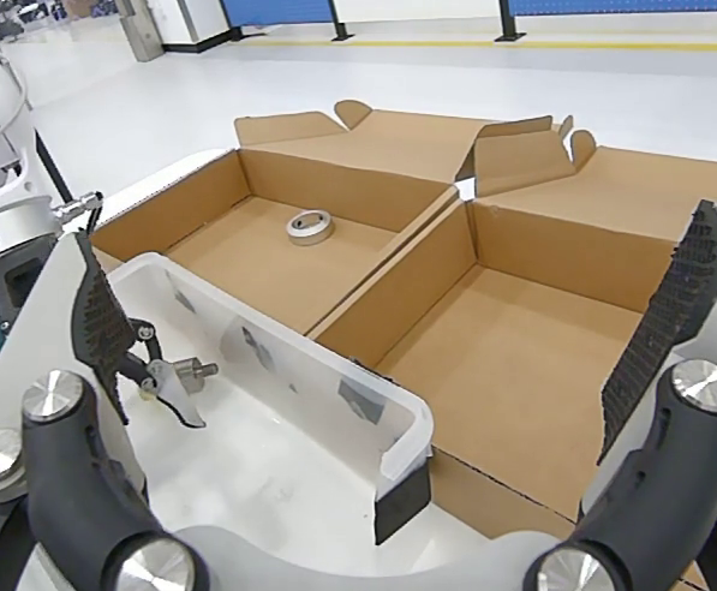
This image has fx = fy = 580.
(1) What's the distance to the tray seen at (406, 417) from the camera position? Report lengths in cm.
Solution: 30.0 cm.
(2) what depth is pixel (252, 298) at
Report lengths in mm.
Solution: 563 mm.
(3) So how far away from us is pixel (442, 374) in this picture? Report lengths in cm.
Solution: 43.4 cm.
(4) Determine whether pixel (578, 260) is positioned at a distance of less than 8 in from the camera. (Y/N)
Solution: N.
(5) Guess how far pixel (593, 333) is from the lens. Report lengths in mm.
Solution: 424 mm.
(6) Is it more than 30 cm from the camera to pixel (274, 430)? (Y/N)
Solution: Y.
